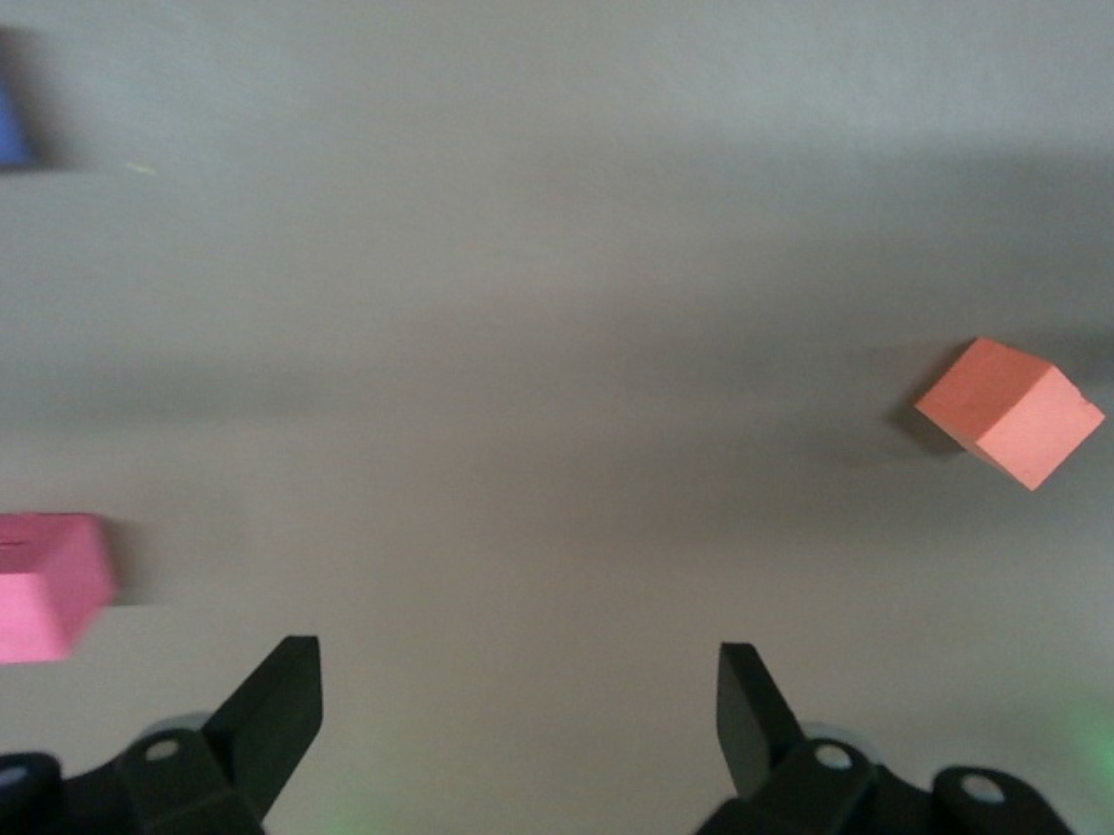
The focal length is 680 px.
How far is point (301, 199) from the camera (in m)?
0.345
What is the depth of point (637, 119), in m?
0.351
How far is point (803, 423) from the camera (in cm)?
43.9
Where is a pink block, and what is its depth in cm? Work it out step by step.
Pixel: (51, 585)
Edges: (58, 514), (58, 660)
Size in the image = 660 - 514 = 146 px
Actual size: about 8.3 cm
Distance = focal length * actual size / size in the image = 680 * 8.3 / 146 = 38.7 cm
